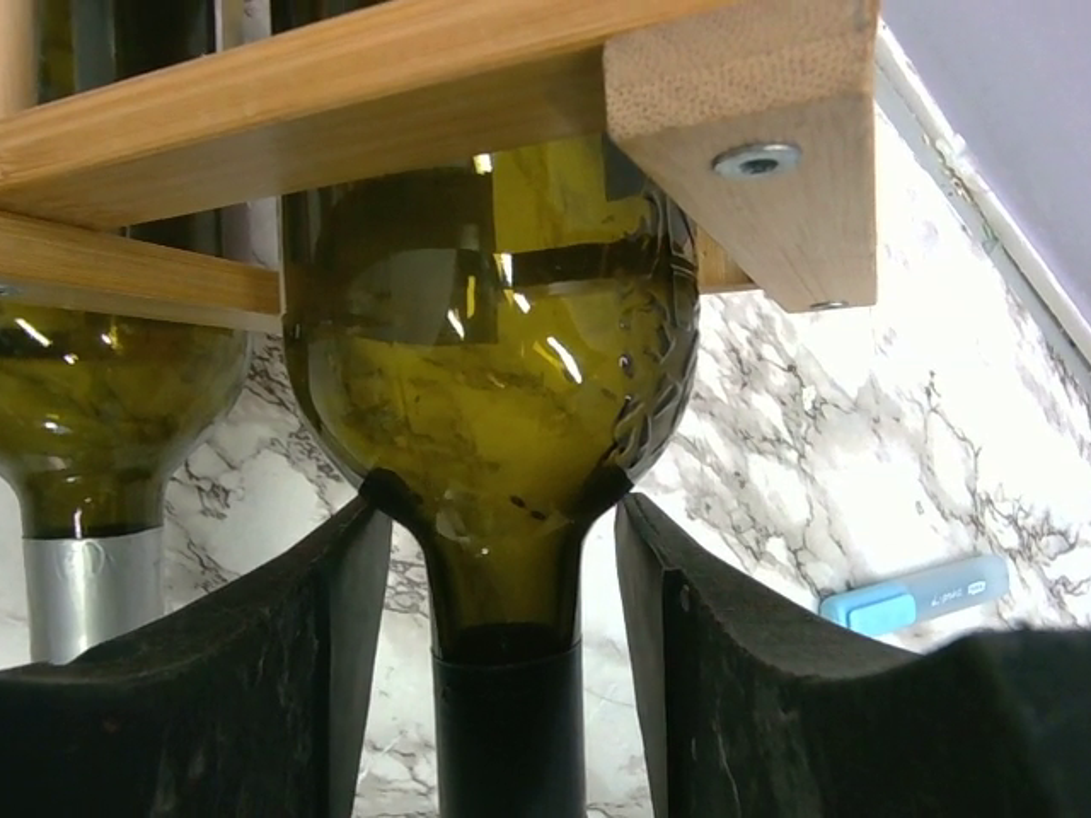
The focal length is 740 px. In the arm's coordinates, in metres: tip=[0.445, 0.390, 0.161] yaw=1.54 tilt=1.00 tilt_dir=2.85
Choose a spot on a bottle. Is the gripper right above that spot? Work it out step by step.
Bottle: at (74, 396)
Spot straight below the gripper: (506, 507)
Error right in the image ≈ -0.084 m
Error up in the image ≈ 0.024 m
Image right, in the arm's axes = (cos(yaw), sin(yaw)) = (cos(1.54), sin(1.54)) = (0.031, 1.000)
Image up, in the arm's axes = (-sin(yaw), cos(yaw)) = (-1.000, 0.031)
Move = error right × image right + error up × image up = -0.084 × (0.031, 1.000) + 0.024 × (-1.000, 0.031) = (-0.027, -0.083) m
Goal = tip + move = (0.445, 0.390) + (-0.027, -0.083) = (0.418, 0.307) m
Length of the move = √((-0.027)² + (-0.083)²) = 0.087 m
Lined up (within 0.02 m)? 0.087 ≥ 0.02, so no
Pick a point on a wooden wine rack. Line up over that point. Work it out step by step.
Wooden wine rack: at (415, 84)
Spot straight below the gripper: (506, 507)
Error right in the image ≈ -0.036 m
Error up in the image ≈ 0.043 m
Image right, in the arm's axes = (cos(yaw), sin(yaw)) = (cos(1.54), sin(1.54)) = (0.031, 1.000)
Image up, in the arm's axes = (-sin(yaw), cos(yaw)) = (-1.000, 0.031)
Move = error right × image right + error up × image up = -0.036 × (0.031, 1.000) + 0.043 × (-1.000, 0.031) = (-0.044, -0.035) m
Goal = tip + move = (0.445, 0.390) + (-0.044, -0.035) = (0.401, 0.355) m
Length of the move = √((-0.044)² + (-0.035)²) = 0.056 m
Lined up to begin with (within 0.02 m)? 0.056 ≥ 0.02, so no
